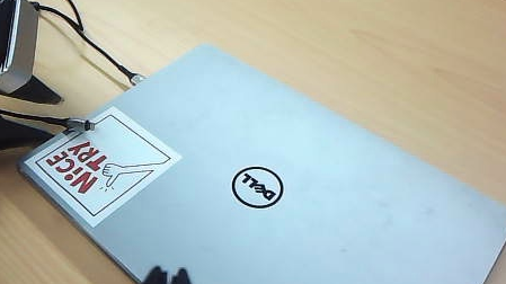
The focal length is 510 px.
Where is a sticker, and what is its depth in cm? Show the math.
Position in the image: (94, 170)
Edges: (56, 197), (144, 130)
Apparent span = √((144 - 56)² + (197 - 130)²) = 111 px
True span ≈ 9.1 cm
Depth = focal length · true span / apparent span = 510 · 9.1 / 111 = 41.8 cm
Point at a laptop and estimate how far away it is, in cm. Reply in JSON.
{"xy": [321, 241], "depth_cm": 36.6}
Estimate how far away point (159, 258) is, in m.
0.35
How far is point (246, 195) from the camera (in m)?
0.39
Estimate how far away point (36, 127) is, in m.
0.47
